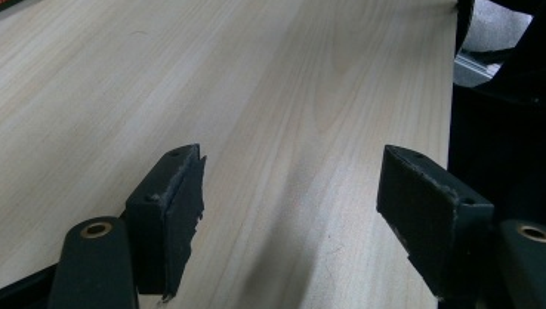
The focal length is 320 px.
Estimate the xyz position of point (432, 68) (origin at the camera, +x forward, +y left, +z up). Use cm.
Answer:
(20.1, -10.0, 5.4)

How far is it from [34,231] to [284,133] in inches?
4.16

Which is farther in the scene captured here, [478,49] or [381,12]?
[478,49]

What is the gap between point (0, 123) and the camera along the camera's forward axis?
0.406 feet

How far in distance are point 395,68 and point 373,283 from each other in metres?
0.12

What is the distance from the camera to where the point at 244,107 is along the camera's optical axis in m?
0.15

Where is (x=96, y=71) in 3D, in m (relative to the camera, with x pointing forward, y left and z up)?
(0.145, 0.081, 0.038)

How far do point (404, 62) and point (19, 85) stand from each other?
0.661 feet

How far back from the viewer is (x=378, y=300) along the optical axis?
12.8 centimetres

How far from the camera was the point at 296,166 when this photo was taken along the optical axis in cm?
14.7

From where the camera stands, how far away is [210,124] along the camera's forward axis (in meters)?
0.15

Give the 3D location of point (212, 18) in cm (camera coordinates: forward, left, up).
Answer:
(17.7, 3.4, 7.6)

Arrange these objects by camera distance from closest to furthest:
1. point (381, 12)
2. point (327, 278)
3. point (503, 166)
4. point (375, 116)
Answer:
point (327, 278) → point (375, 116) → point (381, 12) → point (503, 166)

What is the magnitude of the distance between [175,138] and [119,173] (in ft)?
0.09

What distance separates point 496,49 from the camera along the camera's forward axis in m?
1.30

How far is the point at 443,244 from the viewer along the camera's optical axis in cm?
7.2

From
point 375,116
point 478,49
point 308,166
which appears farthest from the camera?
point 478,49

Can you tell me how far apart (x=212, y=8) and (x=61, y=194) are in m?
0.12

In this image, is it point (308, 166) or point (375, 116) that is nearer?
point (308, 166)

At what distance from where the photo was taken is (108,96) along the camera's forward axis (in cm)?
14.0

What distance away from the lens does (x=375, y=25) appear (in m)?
0.21

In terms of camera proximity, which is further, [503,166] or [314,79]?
[503,166]

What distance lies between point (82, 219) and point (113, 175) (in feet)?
0.06
